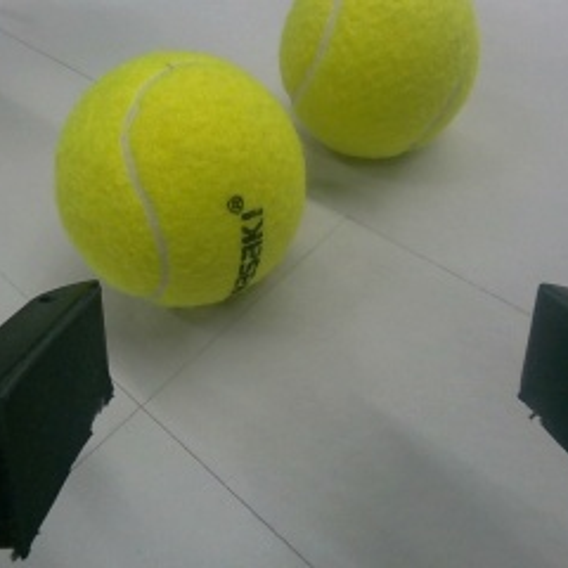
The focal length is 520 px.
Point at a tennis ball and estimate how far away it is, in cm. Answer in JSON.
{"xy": [181, 162], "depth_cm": 11.2}
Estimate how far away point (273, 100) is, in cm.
12.8
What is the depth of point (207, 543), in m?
0.12
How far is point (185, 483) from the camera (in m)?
0.12
